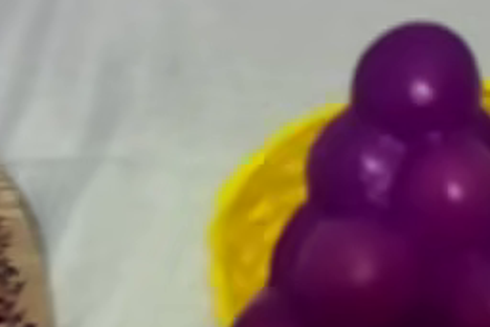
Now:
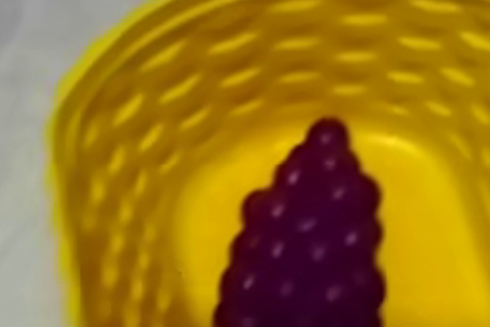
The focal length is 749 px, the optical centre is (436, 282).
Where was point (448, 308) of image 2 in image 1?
out of view
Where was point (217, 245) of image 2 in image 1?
hidden
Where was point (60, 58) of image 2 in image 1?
[167, 143]
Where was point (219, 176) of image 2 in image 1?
hidden
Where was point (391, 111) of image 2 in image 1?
hidden
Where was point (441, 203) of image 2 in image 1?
out of view
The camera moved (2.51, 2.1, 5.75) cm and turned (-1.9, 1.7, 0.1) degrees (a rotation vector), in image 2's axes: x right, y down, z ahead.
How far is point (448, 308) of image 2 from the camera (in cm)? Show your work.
Match in image 1: out of view, so can't triangulate
Estimated depth ≈ 31.5 cm
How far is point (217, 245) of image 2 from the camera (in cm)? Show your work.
Match in image 1: hidden, so can't triangulate
Estimated depth ≈ 30.1 cm
